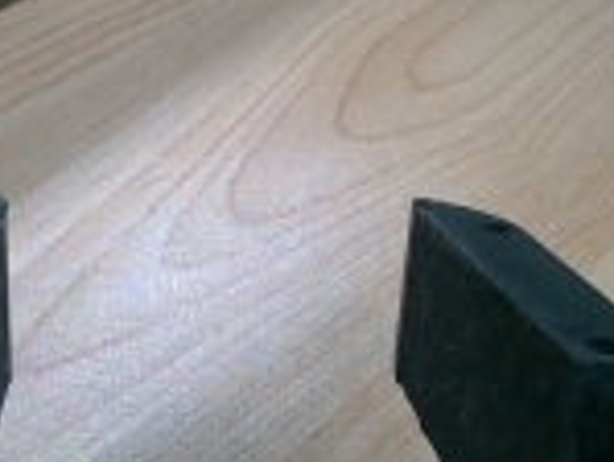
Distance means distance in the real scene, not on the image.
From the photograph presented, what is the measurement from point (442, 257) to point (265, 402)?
0.159 feet

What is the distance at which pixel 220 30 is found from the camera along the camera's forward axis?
0.182 metres

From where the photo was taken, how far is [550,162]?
17.5cm

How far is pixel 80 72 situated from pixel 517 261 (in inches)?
4.19

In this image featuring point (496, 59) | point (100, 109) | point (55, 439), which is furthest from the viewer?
point (496, 59)

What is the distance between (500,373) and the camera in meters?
0.083

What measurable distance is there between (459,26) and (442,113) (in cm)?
2.8

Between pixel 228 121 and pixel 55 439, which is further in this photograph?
pixel 228 121

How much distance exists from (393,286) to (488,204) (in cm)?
2.7

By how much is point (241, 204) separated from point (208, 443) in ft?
0.147

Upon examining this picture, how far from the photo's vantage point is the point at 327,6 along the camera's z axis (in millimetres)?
194

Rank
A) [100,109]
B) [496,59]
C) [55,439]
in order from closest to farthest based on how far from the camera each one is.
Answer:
[55,439]
[100,109]
[496,59]

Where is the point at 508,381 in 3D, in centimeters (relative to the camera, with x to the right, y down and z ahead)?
(1.7, 1.3, 8.1)

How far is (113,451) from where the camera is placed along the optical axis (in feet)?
0.398

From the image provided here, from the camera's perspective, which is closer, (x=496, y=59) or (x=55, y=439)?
(x=55, y=439)

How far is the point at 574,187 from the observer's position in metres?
0.171

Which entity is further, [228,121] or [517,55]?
[517,55]

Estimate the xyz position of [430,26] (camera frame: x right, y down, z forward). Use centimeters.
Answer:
(2.4, -4.2, 19.4)

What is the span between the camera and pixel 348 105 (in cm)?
17.5

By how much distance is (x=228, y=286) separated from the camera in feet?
0.468

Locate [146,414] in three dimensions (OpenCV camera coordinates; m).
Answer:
(-0.023, 0.026, 0.126)

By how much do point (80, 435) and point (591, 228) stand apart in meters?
0.095

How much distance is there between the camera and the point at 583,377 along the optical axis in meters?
0.072
